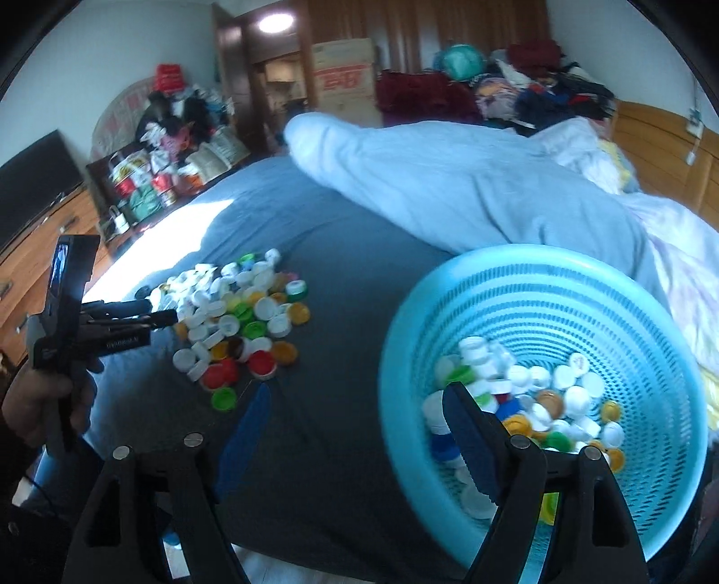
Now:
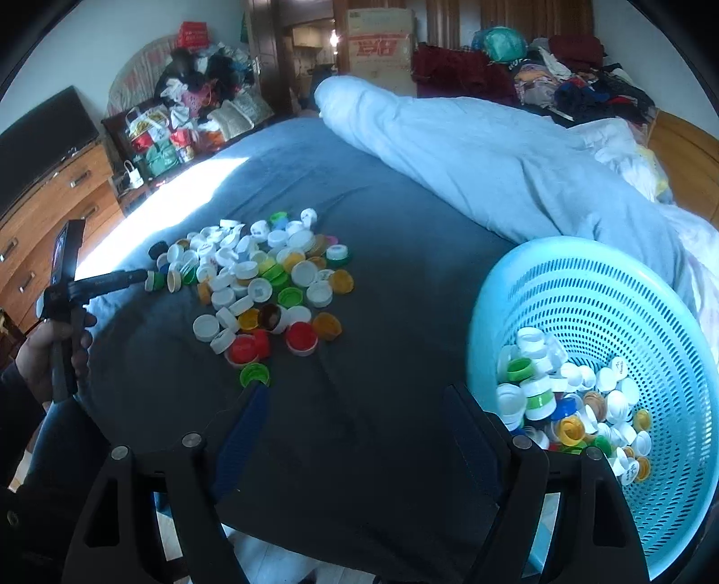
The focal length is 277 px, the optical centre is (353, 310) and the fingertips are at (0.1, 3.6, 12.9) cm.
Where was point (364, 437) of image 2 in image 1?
[316, 447]
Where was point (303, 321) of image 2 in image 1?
[263, 350]
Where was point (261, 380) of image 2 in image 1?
[228, 403]
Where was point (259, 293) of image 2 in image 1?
[229, 328]
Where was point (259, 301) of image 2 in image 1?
[228, 335]
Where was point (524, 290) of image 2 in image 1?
[460, 301]
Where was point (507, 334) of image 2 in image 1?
[446, 345]
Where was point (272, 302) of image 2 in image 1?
[238, 335]
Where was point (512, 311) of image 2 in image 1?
[449, 322]
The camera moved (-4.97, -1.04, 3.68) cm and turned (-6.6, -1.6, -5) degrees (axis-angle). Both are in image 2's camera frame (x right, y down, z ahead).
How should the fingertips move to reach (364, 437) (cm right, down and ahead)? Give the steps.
Match in image 1: (316, 447)
Lens distortion: too large to triangulate
Depth ≈ 22.6 cm
Right of the camera ≈ 0.9 cm
Down from the camera ≈ 11.1 cm
From the fingertips = (right, down, depth) - fingertips = (0.9, 11.1, 22.6) - (0.1, 3.6, 12.9) = (0.8, 7.5, 9.7) cm
Between the fingers? no
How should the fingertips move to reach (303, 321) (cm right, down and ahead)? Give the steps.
Match in image 1: (263, 350)
Lens distortion: too large to triangulate
Depth ≈ 29.2 cm
Right of the camera = (x - centre x) * depth / focal length = (303 - 353) * 29.2 / 277 = -5.3 cm
Down from the camera = (y - centre y) * depth / focal length = (321 - 310) * 29.2 / 277 = 1.2 cm
From the fingertips = (right, down, depth) - fingertips = (-5.3, 1.2, 29.2) - (0.1, 3.6, 12.9) = (-5.4, -2.4, 16.3) cm
Between the fingers? no
